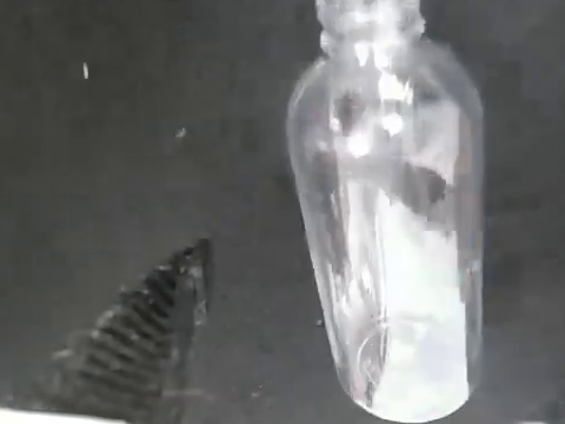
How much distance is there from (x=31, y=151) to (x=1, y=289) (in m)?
0.058

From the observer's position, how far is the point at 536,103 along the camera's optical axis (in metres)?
0.124

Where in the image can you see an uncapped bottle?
(389,206)

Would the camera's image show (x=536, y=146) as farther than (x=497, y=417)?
No

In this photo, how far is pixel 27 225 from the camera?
0.518 feet

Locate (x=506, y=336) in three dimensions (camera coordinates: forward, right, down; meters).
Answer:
(0.174, 0.071, 0.039)

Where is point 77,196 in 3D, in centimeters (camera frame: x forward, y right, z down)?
(15.0, -5.8, -0.5)

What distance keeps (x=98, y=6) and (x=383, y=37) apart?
64 millimetres

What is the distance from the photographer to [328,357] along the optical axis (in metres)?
0.186

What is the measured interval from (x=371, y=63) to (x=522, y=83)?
0.034m

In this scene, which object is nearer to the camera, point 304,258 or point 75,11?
point 75,11

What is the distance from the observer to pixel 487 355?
0.590 ft

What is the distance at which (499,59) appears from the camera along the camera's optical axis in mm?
118

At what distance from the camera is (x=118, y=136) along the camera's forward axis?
0.137 metres

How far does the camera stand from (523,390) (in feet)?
0.635

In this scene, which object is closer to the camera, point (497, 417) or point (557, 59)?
point (557, 59)

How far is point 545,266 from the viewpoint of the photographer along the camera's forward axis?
15.6cm

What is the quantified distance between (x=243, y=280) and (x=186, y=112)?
2.28 inches
